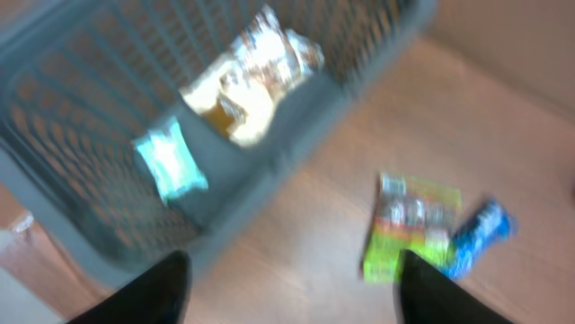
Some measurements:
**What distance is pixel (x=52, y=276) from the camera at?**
48.4 centimetres.

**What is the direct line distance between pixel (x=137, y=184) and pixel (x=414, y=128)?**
50.7 centimetres.

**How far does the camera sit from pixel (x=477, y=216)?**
51.0 centimetres.

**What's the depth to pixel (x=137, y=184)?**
47.4 centimetres.

